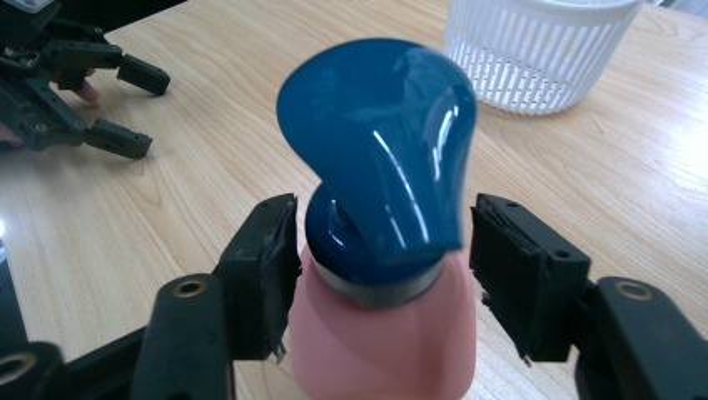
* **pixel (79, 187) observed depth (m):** 0.283
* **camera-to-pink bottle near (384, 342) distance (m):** 0.089
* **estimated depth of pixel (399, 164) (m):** 0.059
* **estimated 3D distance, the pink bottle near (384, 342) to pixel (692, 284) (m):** 0.212
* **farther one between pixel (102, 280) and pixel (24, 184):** pixel (24, 184)
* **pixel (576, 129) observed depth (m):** 0.277
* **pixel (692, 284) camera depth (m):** 0.200
